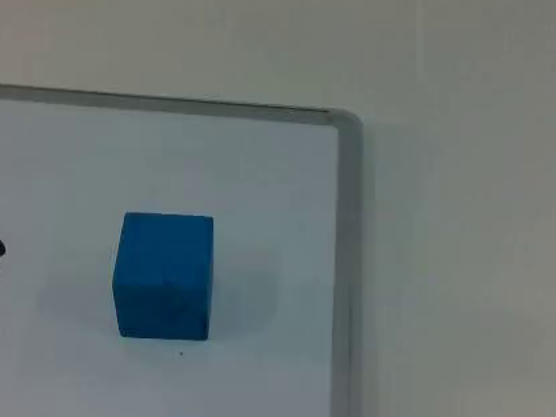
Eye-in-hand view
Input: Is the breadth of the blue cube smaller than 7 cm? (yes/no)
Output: Yes.
